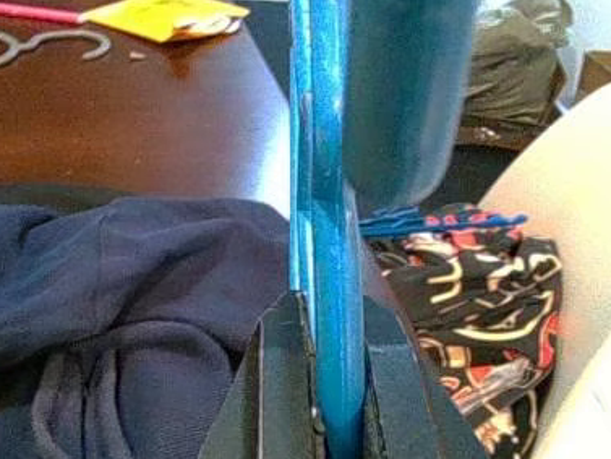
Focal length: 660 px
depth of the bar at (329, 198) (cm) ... 8.9
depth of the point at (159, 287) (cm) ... 28.7
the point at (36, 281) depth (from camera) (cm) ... 26.8
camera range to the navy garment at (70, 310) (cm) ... 25.4
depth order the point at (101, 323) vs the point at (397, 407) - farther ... point at (101, 323)
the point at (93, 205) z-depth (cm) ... 38.4
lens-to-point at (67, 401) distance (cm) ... 24.8
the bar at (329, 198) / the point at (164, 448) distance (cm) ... 17.0
